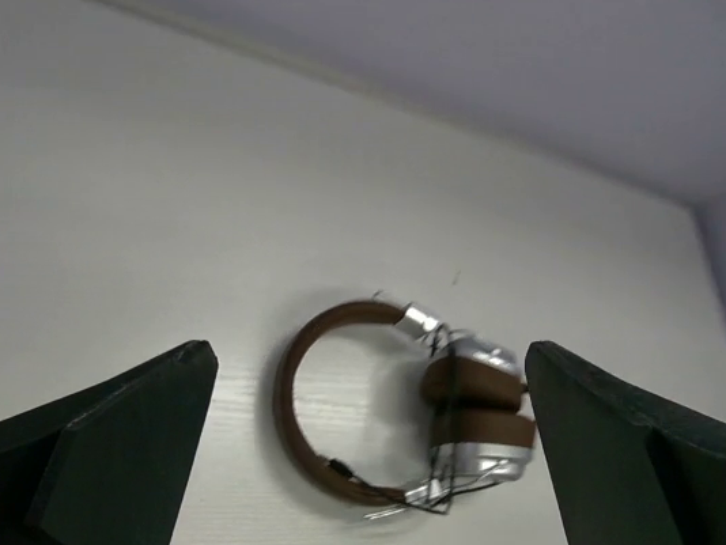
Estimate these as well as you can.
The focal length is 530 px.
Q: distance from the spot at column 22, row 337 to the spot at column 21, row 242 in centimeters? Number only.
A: 6.3
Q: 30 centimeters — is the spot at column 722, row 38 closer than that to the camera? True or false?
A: False
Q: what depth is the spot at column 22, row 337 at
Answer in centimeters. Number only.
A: 32.5
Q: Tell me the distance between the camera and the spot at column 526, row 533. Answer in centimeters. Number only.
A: 42.3
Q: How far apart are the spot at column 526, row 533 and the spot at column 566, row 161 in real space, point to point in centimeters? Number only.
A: 44.7
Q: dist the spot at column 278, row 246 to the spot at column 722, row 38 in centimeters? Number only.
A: 47.7
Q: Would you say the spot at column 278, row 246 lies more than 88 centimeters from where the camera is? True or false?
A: False
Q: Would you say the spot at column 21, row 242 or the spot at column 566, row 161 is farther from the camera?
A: spot at column 566, row 161
